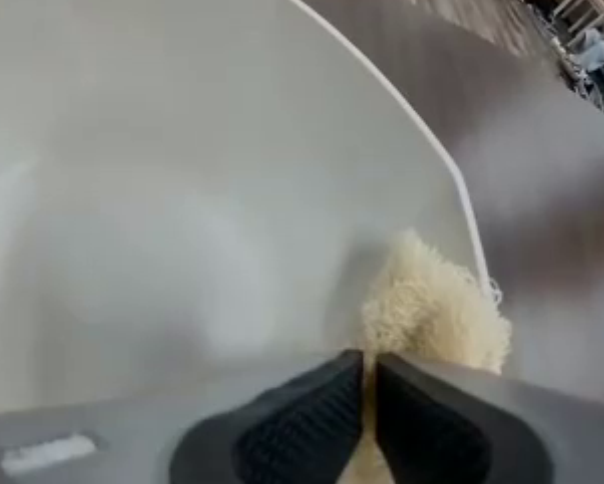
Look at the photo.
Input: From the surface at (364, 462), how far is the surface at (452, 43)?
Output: 45.6 cm.
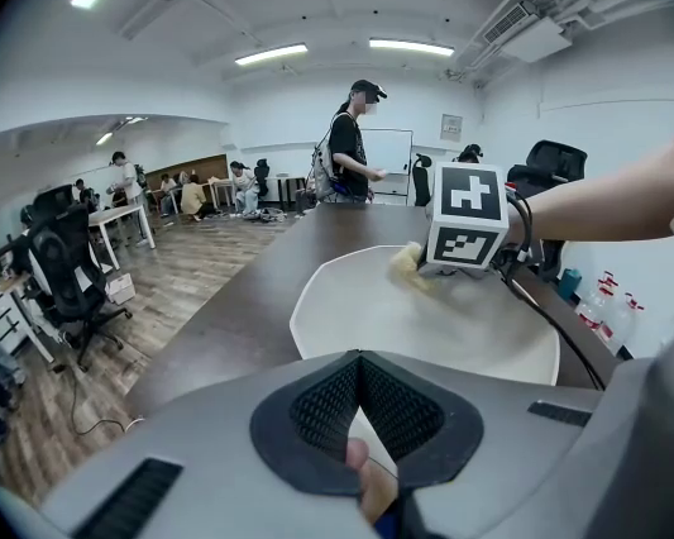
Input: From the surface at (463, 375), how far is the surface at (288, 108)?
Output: 551.0 cm.
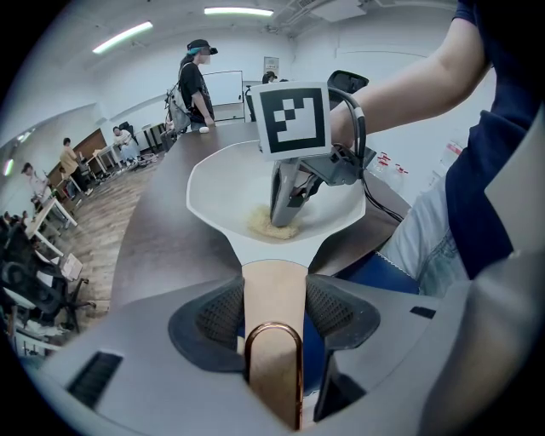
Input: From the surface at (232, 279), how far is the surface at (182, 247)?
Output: 20.5 cm.
